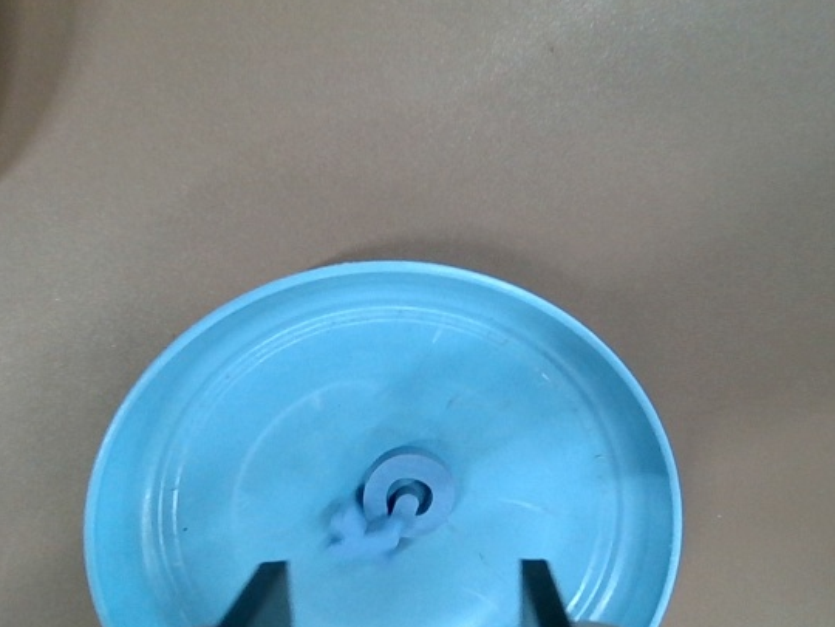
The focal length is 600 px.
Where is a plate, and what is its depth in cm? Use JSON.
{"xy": [255, 428], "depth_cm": 20.2}
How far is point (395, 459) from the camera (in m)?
0.21
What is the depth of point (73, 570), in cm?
22.0
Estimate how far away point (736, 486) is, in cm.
23.4
